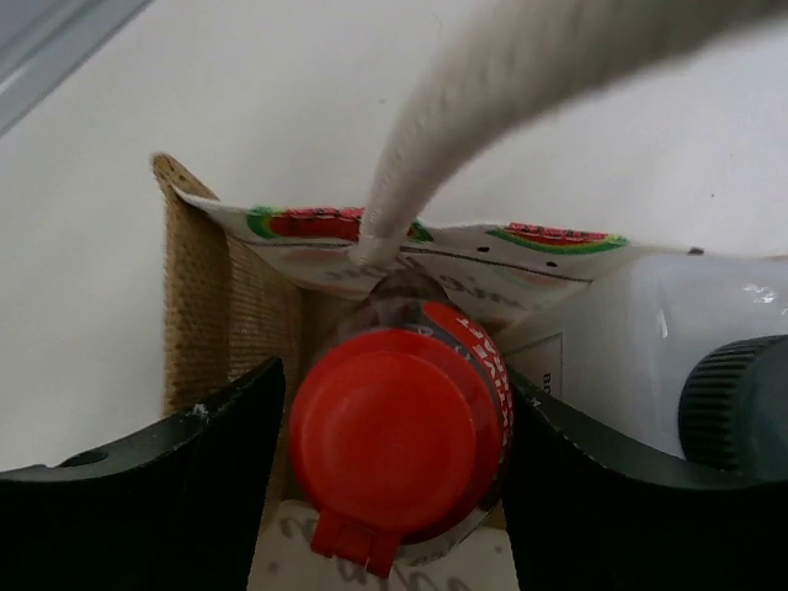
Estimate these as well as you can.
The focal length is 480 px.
Prompt: How far sideways must you move the gripper to be aligned with the dark grey cap at 739,406? Use a full sentence.
Response: The left/right displacement of the dark grey cap at 739,406 relative to the tool tip is 62 millimeters right.

Prompt: Are my finger tips less than 100 millimeters off from the white bottle at 640,320? Yes or no?
Response: yes

Prompt: How far the fingers are from the red bottle at 394,443? Use a full sentence.
Response: The Euclidean distance from the gripper fingertips to the red bottle at 394,443 is 65 millimeters.

